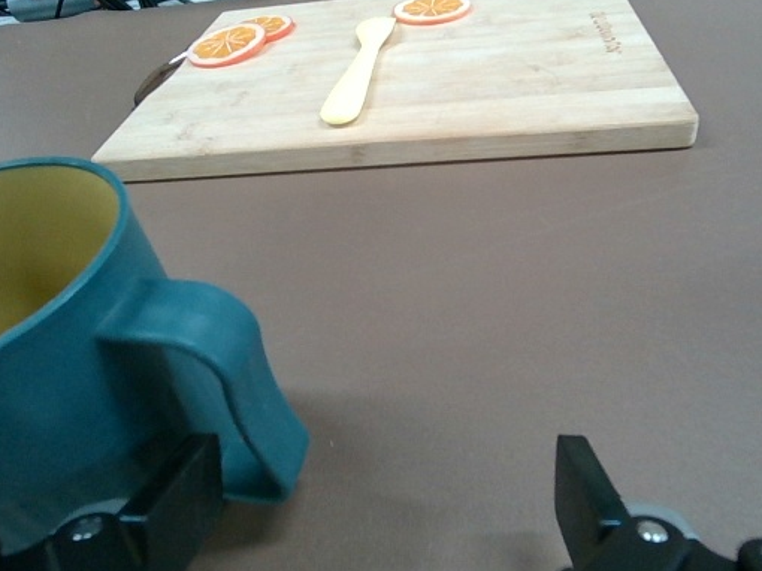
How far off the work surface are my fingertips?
0.6 inches
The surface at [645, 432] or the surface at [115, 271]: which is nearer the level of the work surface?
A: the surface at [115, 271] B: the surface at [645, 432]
B
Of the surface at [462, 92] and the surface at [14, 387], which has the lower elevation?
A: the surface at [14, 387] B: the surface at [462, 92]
B
